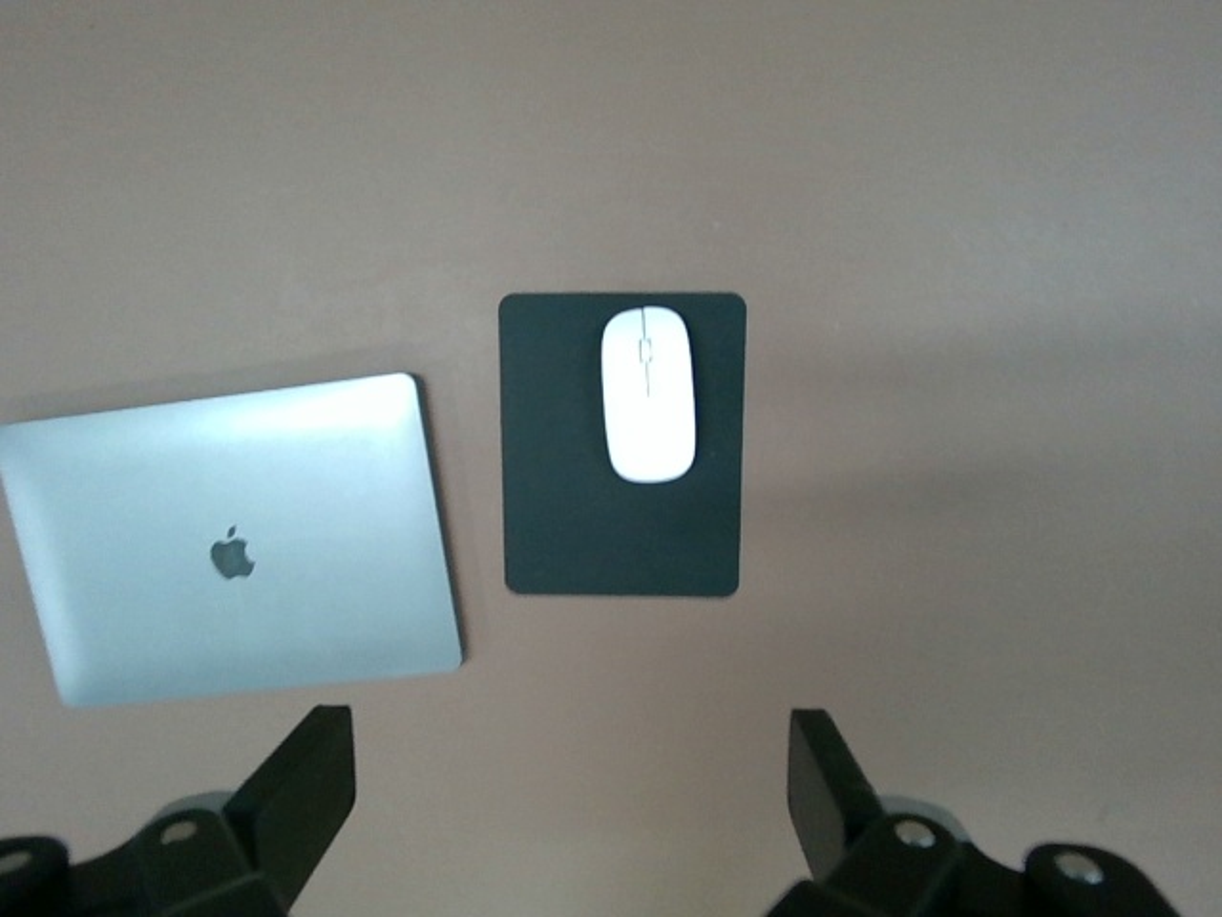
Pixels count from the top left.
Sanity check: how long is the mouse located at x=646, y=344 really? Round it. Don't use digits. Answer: eleven centimetres
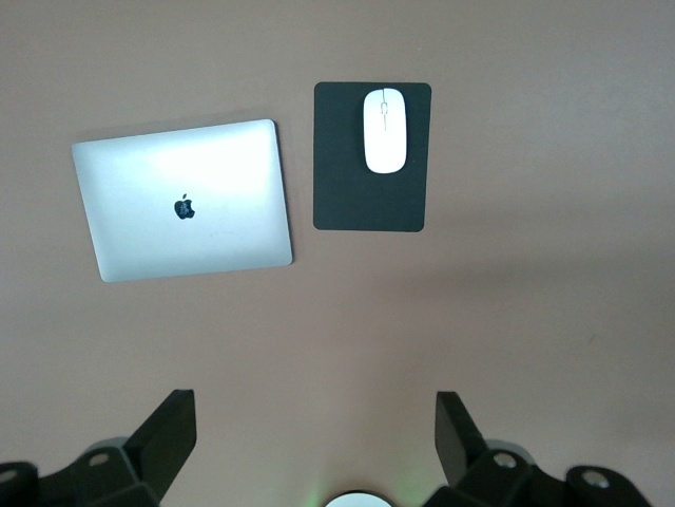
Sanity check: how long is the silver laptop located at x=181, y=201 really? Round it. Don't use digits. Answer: thirty-one centimetres
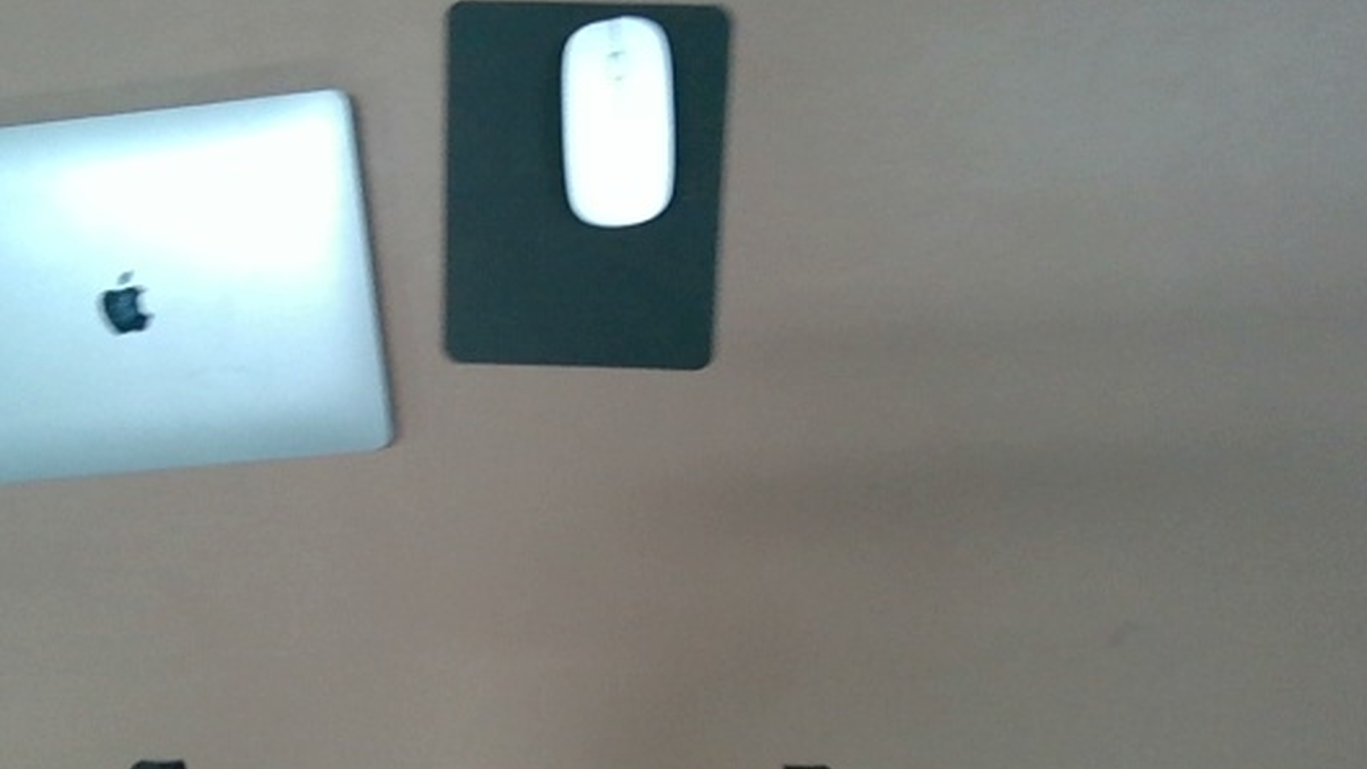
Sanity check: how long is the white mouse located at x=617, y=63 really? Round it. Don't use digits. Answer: eleven centimetres
